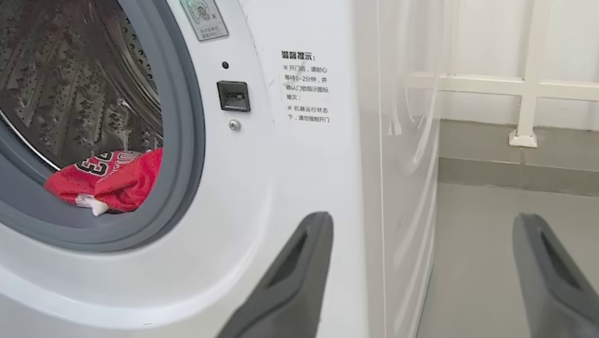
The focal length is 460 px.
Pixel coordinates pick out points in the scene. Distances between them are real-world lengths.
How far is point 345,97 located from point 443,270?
65.1cm

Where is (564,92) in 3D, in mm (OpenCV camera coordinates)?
(681, -205, 1073)

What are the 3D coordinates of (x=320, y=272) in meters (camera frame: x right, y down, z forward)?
(0.004, 0.022, 0.097)

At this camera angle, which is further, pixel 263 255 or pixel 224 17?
pixel 263 255

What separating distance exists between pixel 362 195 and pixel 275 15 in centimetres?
13.2

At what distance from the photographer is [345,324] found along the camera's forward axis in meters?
0.391

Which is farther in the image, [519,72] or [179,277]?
[519,72]

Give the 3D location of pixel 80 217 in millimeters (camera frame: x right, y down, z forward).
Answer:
(-223, 52, 532)

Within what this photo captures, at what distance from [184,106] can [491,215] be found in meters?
0.831

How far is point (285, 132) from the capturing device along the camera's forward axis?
32.7cm

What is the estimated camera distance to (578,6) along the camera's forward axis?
103.3 centimetres

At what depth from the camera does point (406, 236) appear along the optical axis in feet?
1.659

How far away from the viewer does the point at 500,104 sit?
4.031ft

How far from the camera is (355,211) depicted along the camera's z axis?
1.099ft

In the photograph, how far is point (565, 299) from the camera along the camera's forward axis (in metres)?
0.071

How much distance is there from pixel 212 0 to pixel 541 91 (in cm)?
103.1

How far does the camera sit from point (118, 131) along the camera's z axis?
2.702 feet

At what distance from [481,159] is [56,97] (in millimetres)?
891

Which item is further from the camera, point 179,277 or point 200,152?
point 179,277

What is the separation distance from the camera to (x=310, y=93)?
307mm

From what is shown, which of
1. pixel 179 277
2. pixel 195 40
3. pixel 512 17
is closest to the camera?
pixel 195 40

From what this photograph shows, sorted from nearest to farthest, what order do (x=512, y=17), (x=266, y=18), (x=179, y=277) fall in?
1. (x=266, y=18)
2. (x=179, y=277)
3. (x=512, y=17)

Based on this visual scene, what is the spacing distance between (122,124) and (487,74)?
2.924 ft
